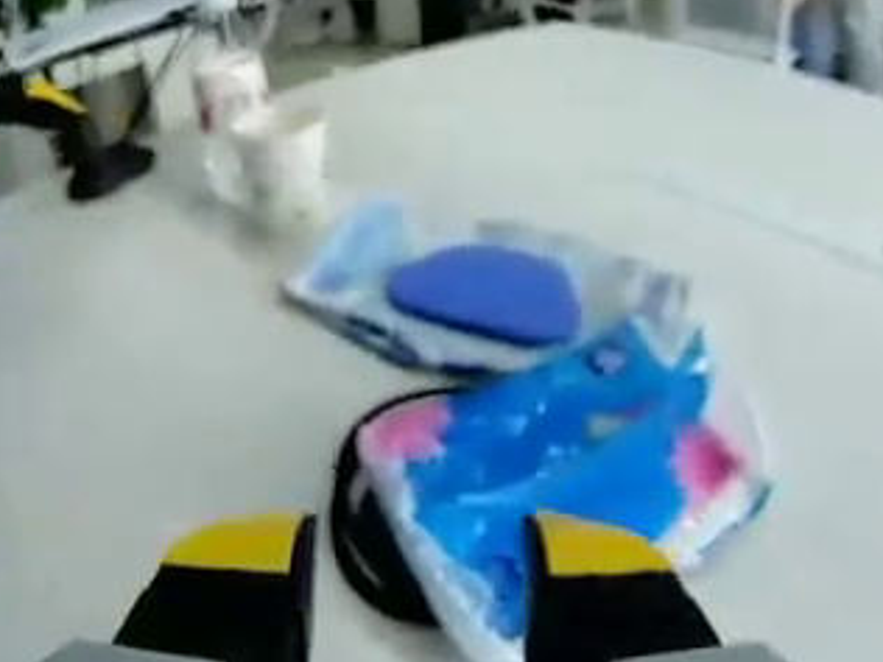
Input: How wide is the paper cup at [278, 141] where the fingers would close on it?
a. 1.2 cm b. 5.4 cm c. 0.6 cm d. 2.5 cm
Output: b
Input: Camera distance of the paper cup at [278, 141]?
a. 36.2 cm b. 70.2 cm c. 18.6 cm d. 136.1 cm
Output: a
